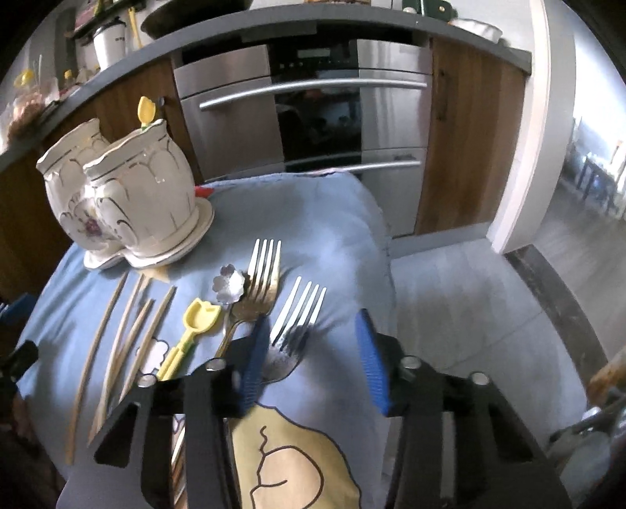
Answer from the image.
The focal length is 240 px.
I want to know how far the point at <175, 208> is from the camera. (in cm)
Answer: 16.4
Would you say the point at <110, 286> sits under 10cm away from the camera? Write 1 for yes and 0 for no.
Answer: 0
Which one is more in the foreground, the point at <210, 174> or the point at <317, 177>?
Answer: point at <317, 177>
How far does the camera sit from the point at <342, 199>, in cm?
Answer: 22.8
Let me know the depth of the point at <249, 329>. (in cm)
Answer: 14.2
